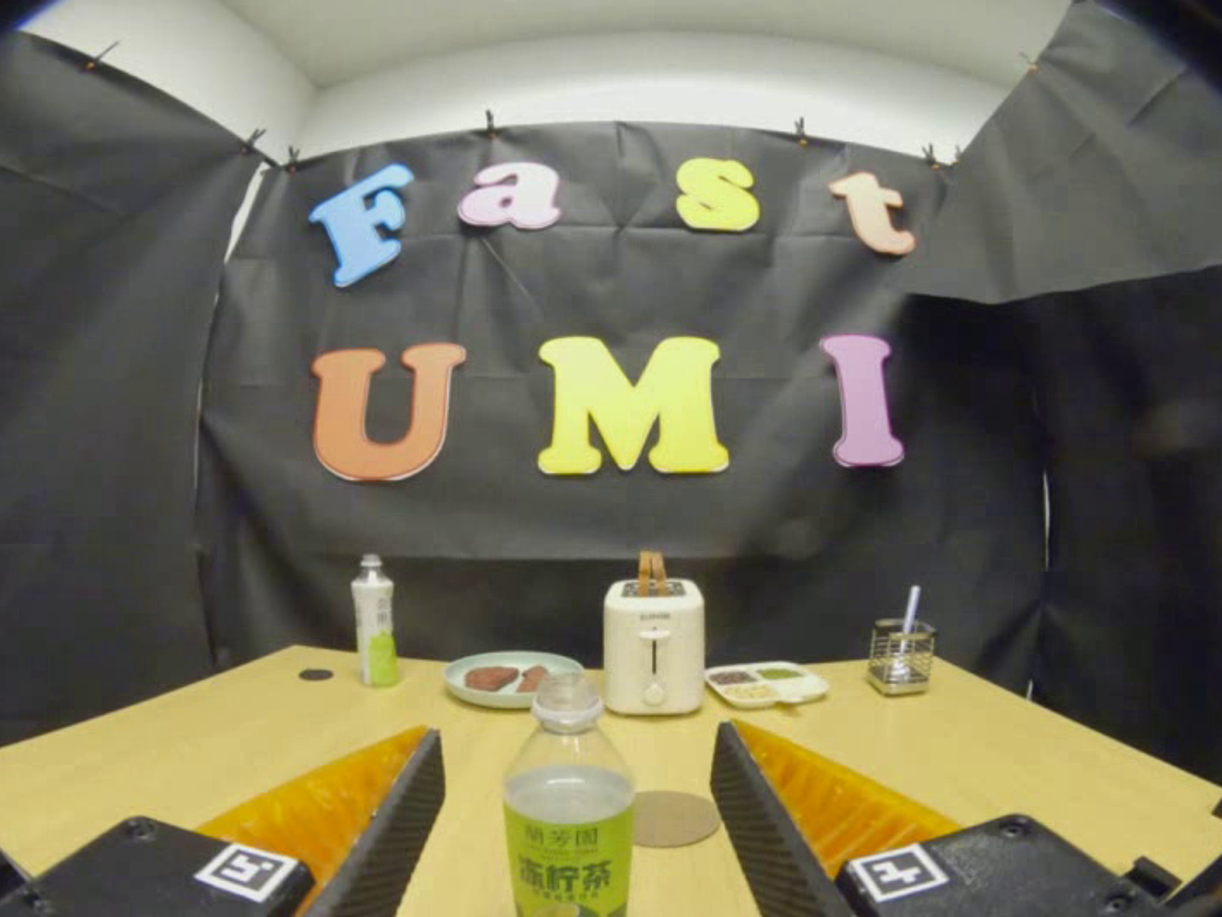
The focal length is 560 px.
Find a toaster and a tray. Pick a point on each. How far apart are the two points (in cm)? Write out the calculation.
Toaster: at (653, 645), depth ≈ 63.0 cm
Tray: at (768, 681), depth ≈ 70.2 cm
Difference in the image plane ≈ 19.3 cm
Depth difference = 70.2 - 63.0 = 7.2 cm
Distance = sqrt(difference in the image plane^2 + depth difference^2) = sqrt(19.3^2 + 7.2^2) = 20.6 cm
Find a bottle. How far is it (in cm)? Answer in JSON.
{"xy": [566, 821], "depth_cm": 18.9}
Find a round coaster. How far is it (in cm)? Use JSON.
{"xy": [675, 817], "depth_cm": 37.1}
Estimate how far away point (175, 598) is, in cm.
84.4
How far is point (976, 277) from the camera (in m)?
0.881
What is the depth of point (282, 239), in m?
0.988
